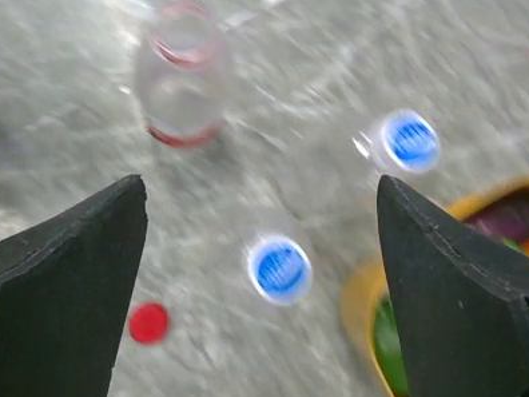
Query: If the gripper travels 0.5 in the way it's pointing, do its fingertips stop short of the point level with the blue pale-centred round plastic cap near [279, 269]?
(A) Yes (B) No
Result: A
Query: right or left: where does the blue pale-centred round plastic cap near [279, 269] have to go to get to the red plastic cap near [147, 322]?
(A) right (B) left
Result: B
Query: Measured from the camera, is the red plastic cap near [147, 322] farther or closer than the blue pale-centred round plastic cap near [279, 269]?
(A) farther (B) closer
Result: A
